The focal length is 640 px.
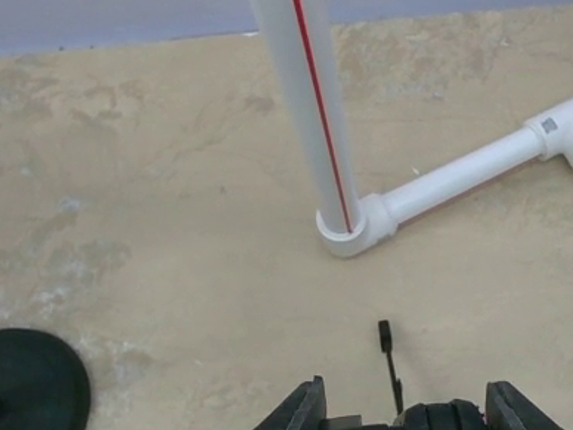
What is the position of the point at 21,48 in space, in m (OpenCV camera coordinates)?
(-0.212, -0.137, 0.583)

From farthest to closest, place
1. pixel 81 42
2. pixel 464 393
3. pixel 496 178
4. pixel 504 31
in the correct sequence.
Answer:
pixel 81 42 > pixel 504 31 > pixel 496 178 > pixel 464 393

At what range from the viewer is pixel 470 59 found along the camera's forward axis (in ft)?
1.671

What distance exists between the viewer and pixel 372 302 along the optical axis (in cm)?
45.0

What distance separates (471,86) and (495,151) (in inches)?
3.11

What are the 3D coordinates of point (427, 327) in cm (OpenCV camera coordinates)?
(9.8, 7.8, 43.6)

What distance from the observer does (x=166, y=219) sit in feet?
1.644

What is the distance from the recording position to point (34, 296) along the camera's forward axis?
1.628 feet

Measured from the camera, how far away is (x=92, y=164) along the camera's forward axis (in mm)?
530

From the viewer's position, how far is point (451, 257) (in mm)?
451

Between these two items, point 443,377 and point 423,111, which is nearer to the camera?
point 443,377

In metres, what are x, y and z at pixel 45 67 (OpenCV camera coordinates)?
(-0.191, -0.119, 0.572)

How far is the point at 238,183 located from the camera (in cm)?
50.3

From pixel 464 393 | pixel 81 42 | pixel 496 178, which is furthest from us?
pixel 81 42

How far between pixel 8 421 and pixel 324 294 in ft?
0.708

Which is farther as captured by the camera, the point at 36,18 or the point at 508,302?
the point at 36,18

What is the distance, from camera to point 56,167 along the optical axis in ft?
1.751

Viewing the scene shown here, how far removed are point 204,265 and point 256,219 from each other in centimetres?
4.9

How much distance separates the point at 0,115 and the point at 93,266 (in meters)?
0.156

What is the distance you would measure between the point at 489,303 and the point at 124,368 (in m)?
0.255

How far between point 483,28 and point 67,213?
358mm

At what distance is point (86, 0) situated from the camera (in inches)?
21.24

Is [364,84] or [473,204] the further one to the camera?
[364,84]
